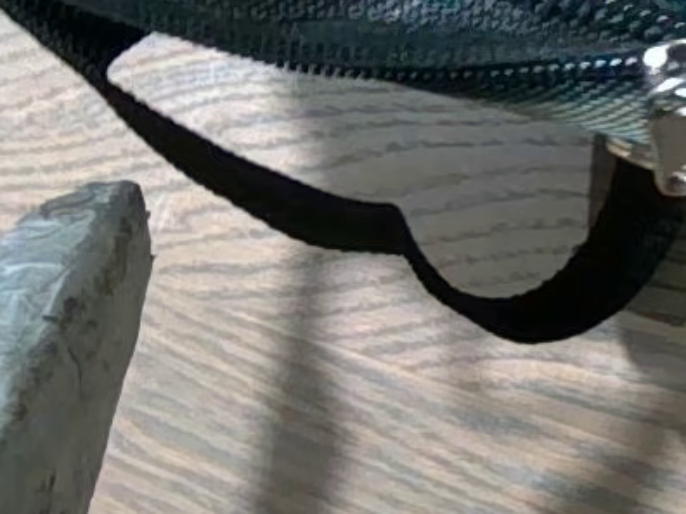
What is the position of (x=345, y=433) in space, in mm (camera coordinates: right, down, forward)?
(2, 53, 338)

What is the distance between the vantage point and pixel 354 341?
12.98 inches

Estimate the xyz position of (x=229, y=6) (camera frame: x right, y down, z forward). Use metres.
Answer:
(-0.013, -0.029, 0.132)

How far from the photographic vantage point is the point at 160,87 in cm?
34.0

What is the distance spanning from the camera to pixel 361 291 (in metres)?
0.325

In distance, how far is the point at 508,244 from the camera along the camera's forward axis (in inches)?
11.82

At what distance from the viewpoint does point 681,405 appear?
0.287 m

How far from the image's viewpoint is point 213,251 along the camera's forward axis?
13.58 inches

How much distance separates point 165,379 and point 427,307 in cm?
9.7

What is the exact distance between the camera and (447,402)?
12.59 inches

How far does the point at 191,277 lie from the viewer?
1.154ft

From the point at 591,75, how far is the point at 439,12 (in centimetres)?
1.8

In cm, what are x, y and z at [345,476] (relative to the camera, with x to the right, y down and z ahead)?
(0.2, 6.7, 34.1)

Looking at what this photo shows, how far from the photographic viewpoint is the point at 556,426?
0.306 meters

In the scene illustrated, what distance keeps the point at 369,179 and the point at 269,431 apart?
89 mm

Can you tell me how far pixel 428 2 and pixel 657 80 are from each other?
0.026 meters
